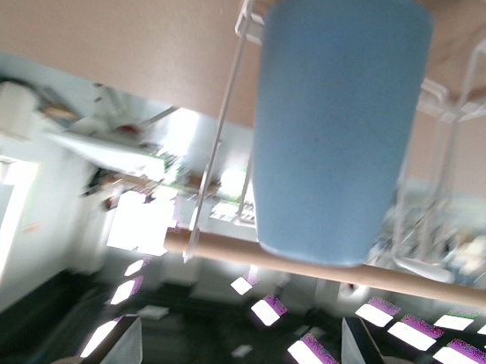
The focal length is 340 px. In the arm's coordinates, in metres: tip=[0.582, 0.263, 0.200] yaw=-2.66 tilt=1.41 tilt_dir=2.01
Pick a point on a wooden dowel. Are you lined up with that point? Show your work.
Wooden dowel: pixel (245, 250)
Going straight down, the gripper lands at: (262, 243)
Gap right in the picture ≈ -0.008 m
Gap up in the picture ≈ -0.020 m
Picture right, in the arm's axes = (cos(yaw), sin(yaw)) = (cos(-2.66), sin(-2.66)) = (-0.886, -0.463)
Picture up, in the arm's axes = (-sin(yaw), cos(yaw)) = (0.463, -0.886)
Move = gap right × picture right + gap up × picture up = -0.008 × (-0.886, -0.463) + (-0.020) × (0.463, -0.886) = (-0.002, 0.021) m
Target = tip + move = (0.582, 0.263) + (-0.002, 0.021) = (0.580, 0.284) m
Length of the move = √((-0.002)² + 0.021²) = 0.021 m
Lined up (within 0.02 m)? 0.021 ≥ 0.02, so no
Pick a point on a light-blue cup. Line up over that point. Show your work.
Light-blue cup: pixel (338, 128)
Going straight down, the gripper lands at: (262, 243)
Gap right in the picture ≈ 0.019 m
Gap up in the picture ≈ 0.038 m
Picture right, in the arm's axes = (cos(yaw), sin(yaw)) = (cos(-2.66), sin(-2.66)) = (-0.886, -0.463)
Picture up, in the arm's axes = (-sin(yaw), cos(yaw)) = (0.463, -0.886)
Move = gap right × picture right + gap up × picture up = 0.019 × (-0.886, -0.463) + 0.038 × (0.463, -0.886) = (0.001, -0.042) m
Target = tip + move = (0.582, 0.263) + (0.001, -0.042) = (0.583, 0.221) m
Length of the move = √(0.001² + (-0.042)²) = 0.042 m
Lined up before the move (within 0.02 m)? 0.042 ≥ 0.02, so no
